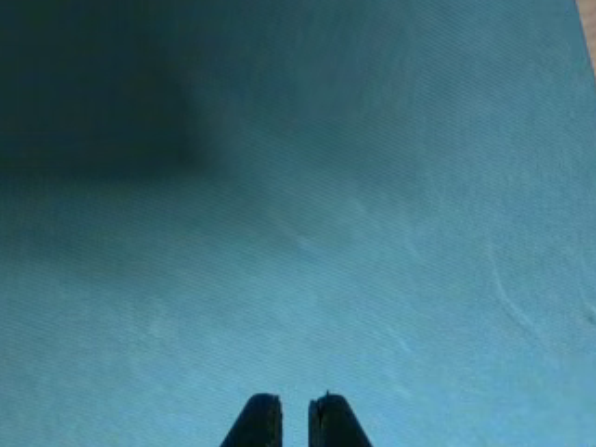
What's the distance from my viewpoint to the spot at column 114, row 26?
128 mm

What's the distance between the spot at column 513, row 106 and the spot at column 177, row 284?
95 mm

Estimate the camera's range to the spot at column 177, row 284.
141 mm

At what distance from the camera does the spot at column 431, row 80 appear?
147 mm

